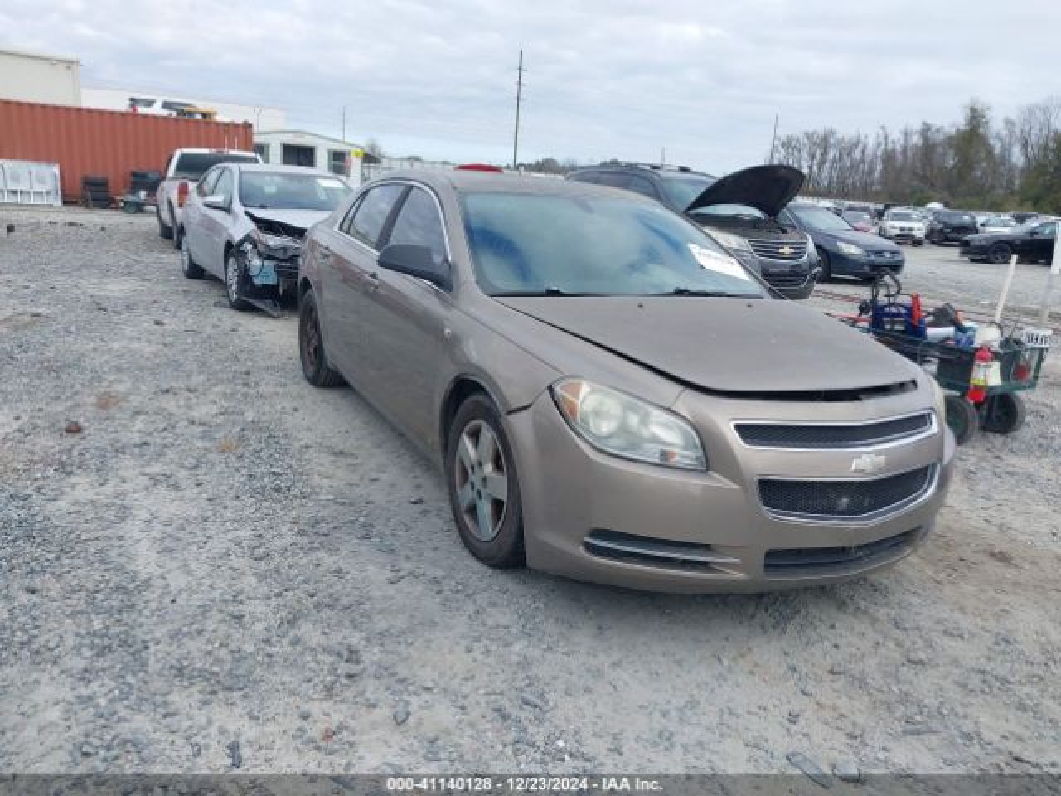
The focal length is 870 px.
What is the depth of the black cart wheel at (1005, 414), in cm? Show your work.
Opposite edges: (980, 415), (1026, 415)
Physical span ~ 32.5 cm
Apparent span = 1026 - 980 = 46 px
Distance from the camera = focal length * physical span / apparent span = 870 * 32.5 / 46 = 614.7 cm
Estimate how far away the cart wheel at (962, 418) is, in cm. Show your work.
Opposite edges: (951, 393), (965, 443)
Physical span ~ 35.6 cm
Apparent span = sqrt((965 - 951)**2 + (443 - 393)**2) = 52 px
Distance from the camera = focal length * physical span / apparent span = 870 * 35.6 / 52 = 595.6 cm
